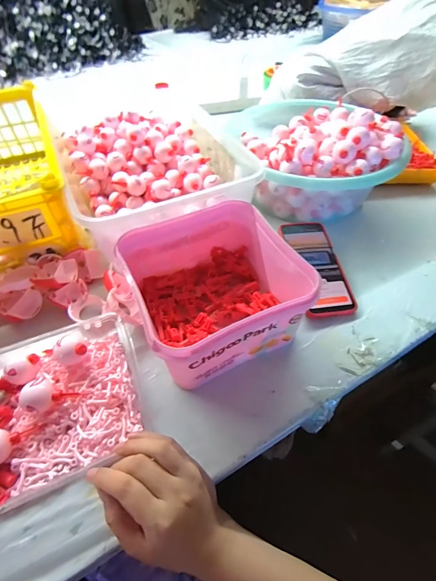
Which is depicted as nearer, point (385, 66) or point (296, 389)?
point (296, 389)

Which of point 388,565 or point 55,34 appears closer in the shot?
point 388,565

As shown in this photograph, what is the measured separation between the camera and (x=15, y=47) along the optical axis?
1.060 m

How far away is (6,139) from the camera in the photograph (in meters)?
0.707

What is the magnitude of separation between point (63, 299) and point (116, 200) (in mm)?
219

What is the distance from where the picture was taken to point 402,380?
0.791 metres

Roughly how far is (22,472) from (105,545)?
0.110 m

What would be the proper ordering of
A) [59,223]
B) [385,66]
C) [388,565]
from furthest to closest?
[388,565]
[385,66]
[59,223]

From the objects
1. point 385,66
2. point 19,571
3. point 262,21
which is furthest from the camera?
point 262,21

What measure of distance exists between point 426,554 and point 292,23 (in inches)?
81.65

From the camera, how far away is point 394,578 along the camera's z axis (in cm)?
85.7

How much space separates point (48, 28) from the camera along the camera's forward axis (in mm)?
1070

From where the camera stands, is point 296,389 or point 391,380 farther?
point 391,380

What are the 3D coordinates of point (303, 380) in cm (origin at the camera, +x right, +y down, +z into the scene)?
(10.5, 11.0, 38.1)

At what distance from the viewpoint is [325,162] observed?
488mm

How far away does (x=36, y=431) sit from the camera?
331 mm

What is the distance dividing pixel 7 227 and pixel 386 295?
0.545 metres

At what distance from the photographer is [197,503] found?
263mm

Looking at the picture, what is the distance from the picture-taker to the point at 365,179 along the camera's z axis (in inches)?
18.64

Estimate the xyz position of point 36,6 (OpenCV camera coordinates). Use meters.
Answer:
(-0.600, -0.942, 1.030)

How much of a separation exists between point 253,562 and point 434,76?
0.917m

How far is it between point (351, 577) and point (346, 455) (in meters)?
0.262

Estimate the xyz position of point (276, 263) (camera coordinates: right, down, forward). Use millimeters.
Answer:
(77, -35, 408)
